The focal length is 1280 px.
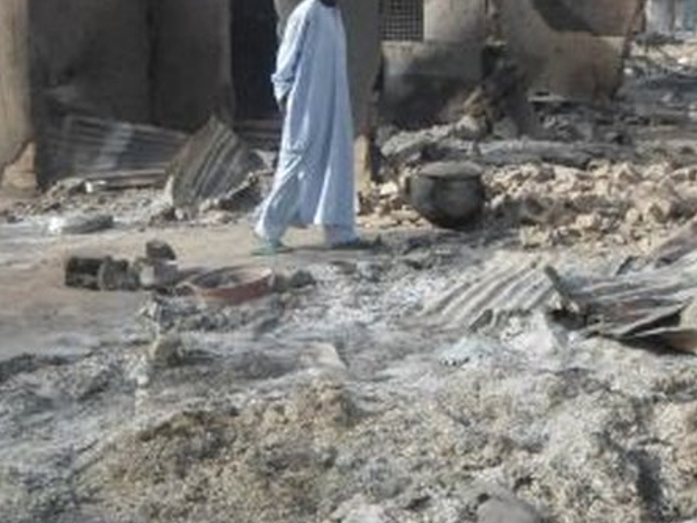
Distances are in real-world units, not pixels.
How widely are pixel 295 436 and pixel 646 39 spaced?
19.5m

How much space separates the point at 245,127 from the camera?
40.0 ft

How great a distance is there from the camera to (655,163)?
32.6 feet

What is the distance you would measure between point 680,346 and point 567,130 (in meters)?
7.14

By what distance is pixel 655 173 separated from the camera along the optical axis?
9143 millimetres

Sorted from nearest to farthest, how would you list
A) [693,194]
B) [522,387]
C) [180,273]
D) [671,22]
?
[522,387] < [180,273] < [693,194] < [671,22]

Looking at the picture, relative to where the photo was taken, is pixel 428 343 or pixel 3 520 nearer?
pixel 3 520

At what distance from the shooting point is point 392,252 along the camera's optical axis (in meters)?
7.54

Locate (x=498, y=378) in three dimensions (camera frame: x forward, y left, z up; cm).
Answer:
(465, -55, -43)

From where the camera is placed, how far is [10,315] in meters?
6.44

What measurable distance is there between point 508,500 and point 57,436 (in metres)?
1.65

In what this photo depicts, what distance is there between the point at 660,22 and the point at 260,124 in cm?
2987

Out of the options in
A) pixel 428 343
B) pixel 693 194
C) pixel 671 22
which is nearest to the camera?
pixel 428 343

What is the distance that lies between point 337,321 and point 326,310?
0.66 ft

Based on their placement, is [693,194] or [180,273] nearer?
[180,273]

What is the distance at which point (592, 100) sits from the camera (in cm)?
1374

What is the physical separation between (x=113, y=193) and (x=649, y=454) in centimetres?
714

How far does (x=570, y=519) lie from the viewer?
3.53 m

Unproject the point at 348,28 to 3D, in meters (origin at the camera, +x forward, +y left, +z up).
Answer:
(9.63, 0.00, 1.76)

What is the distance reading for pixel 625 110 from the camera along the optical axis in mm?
14081

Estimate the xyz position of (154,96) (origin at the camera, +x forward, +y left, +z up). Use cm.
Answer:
(1194, 180, 154)

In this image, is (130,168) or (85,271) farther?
(130,168)

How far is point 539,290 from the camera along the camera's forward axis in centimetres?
604
